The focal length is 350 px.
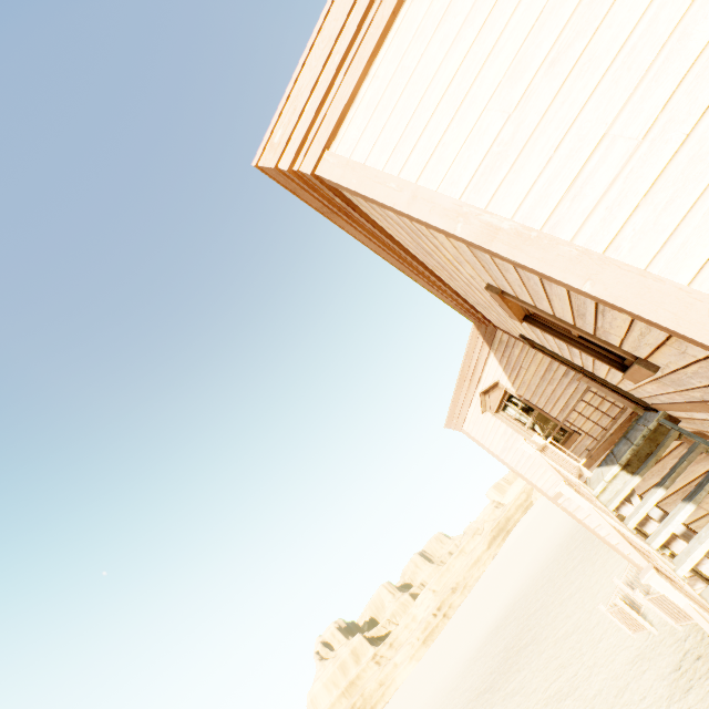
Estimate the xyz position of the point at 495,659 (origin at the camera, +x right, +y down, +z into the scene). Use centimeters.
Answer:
(867, 1873, 2175)

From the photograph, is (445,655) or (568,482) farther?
(445,655)

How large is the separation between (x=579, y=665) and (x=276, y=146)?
16985 millimetres

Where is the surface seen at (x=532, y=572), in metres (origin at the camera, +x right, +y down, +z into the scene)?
(15.90, 19.47, 31.70)

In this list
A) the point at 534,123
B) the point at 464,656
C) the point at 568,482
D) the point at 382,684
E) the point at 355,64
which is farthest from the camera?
the point at 382,684

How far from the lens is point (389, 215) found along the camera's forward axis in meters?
2.74

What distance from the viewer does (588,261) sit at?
1622 millimetres

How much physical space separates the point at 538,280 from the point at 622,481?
461cm

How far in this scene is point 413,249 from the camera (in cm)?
379

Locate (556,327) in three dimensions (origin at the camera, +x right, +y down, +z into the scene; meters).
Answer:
(2.13, -0.29, 3.74)

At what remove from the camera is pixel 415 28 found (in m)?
2.35

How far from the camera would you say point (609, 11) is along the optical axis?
1725mm

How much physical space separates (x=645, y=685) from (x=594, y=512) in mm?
8026

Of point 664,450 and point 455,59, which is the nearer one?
point 455,59

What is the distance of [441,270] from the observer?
4145 millimetres

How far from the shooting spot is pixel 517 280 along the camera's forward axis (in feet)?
7.77

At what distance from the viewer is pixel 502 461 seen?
1030cm

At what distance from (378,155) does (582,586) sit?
22119 mm

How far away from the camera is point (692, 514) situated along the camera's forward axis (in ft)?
22.0

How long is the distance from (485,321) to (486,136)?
590cm

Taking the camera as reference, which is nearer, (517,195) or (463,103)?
(517,195)

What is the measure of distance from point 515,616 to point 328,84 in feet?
107

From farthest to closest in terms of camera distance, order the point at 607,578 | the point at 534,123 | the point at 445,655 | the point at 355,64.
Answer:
the point at 445,655 → the point at 607,578 → the point at 355,64 → the point at 534,123
